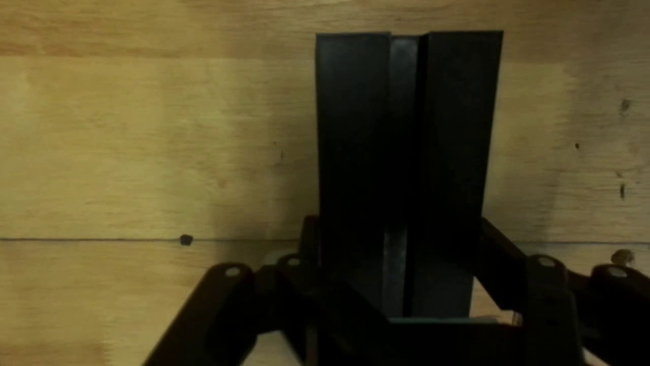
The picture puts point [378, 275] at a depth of 14 centimeters.
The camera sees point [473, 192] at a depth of 13 centimeters.
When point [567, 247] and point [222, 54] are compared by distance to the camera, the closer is point [222, 54].
